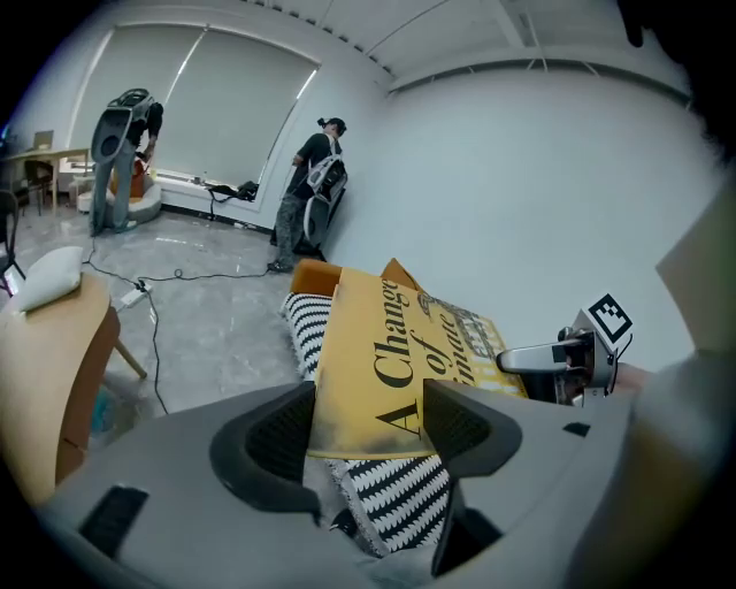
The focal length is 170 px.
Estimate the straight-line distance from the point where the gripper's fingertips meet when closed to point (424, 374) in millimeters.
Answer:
29

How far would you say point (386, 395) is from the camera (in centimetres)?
8.8

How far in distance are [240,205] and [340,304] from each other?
8.973 feet

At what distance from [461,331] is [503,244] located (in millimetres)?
876

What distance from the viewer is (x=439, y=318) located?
0.429ft

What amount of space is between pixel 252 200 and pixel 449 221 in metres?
2.416

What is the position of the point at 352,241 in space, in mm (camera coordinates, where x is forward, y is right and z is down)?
(1808, -173, -615)

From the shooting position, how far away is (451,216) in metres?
0.956

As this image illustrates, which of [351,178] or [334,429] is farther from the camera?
[351,178]

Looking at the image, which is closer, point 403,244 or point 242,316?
point 242,316

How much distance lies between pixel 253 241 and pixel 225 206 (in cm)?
67.7

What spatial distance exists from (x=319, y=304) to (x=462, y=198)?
1059 millimetres

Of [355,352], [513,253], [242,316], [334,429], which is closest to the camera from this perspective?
[334,429]

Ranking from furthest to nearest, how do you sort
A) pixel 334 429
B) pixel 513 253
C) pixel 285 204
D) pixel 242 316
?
1. pixel 285 204
2. pixel 242 316
3. pixel 513 253
4. pixel 334 429

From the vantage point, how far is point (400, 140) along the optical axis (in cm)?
139.1

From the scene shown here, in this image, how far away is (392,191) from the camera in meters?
1.406

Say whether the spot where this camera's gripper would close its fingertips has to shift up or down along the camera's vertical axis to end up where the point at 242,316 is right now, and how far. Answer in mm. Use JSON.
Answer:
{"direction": "down", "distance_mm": 72}

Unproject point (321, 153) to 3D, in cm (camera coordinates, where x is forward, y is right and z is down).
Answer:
(128.3, -42.9, -132.1)

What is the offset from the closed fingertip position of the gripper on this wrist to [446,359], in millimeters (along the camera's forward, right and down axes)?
(4, 48, -9)

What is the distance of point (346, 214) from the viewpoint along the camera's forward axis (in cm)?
198.7

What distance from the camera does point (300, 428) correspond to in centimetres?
6.2

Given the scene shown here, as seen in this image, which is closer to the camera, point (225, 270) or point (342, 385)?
point (342, 385)

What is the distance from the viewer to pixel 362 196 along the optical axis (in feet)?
5.815

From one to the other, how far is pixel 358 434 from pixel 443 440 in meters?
0.041

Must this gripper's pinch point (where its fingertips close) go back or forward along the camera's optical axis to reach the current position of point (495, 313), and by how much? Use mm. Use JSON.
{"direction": "forward", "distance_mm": 605}

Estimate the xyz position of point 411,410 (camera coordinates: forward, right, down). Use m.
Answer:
(0.086, 0.024, 0.063)

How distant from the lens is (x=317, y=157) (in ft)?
4.240
